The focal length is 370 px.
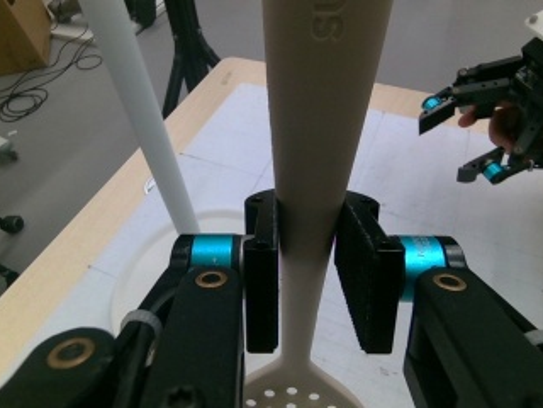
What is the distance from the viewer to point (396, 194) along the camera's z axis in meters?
0.477

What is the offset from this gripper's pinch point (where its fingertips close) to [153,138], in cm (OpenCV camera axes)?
(-8.0, -4.5, 10.3)

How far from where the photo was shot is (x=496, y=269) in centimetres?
40.3

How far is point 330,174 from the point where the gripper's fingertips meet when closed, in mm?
32

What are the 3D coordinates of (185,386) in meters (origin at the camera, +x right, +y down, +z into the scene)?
(-0.011, 0.023, 0.045)

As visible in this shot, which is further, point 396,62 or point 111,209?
point 396,62

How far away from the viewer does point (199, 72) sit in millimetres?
1416

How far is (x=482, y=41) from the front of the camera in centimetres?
190.7

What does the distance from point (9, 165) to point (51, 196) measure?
28.9 cm

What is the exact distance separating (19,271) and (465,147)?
4.168 ft

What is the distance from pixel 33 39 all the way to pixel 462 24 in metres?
2.274

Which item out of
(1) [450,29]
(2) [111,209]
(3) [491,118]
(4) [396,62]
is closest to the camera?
(3) [491,118]

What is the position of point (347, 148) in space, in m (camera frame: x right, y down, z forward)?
(0.016, -0.012, 0.080)

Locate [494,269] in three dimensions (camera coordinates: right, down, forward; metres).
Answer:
(0.247, 0.072, 0.403)

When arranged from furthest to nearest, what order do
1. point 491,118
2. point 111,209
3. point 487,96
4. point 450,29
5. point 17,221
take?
point 450,29 → point 17,221 → point 111,209 → point 491,118 → point 487,96

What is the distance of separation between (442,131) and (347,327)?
0.343 metres

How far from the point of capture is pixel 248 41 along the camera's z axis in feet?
6.267

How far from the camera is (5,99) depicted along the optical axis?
1740 mm

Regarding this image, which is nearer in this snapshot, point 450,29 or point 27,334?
point 27,334

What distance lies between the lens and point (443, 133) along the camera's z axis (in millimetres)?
544

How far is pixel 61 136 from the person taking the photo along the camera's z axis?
5.086 ft

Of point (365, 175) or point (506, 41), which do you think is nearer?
point (365, 175)

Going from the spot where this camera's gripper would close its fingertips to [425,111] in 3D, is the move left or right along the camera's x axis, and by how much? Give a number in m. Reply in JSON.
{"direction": "right", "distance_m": 0.139}

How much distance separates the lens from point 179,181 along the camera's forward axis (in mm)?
252

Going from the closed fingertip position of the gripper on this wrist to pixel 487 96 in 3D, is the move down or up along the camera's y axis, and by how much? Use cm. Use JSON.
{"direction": "up", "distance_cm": 10.8}

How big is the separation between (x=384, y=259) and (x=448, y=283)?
1.2 cm

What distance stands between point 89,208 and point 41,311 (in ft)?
0.488
